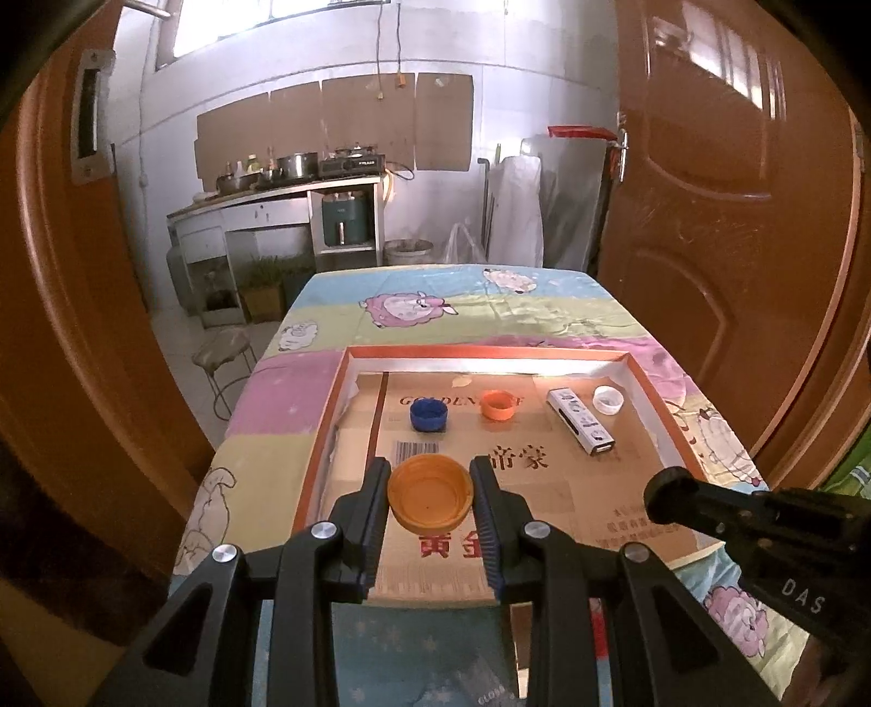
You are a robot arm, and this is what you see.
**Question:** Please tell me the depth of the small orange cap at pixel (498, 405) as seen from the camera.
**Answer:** 29.2 centimeters.

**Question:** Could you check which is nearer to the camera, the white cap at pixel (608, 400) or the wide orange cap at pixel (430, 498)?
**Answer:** The wide orange cap.

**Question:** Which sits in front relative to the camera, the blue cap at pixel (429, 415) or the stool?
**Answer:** The blue cap.

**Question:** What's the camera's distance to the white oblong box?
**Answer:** 25.6 centimeters.

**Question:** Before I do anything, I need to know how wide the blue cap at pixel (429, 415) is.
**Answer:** 3.1 centimeters.

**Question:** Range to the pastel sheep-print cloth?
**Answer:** 44.9 centimeters.

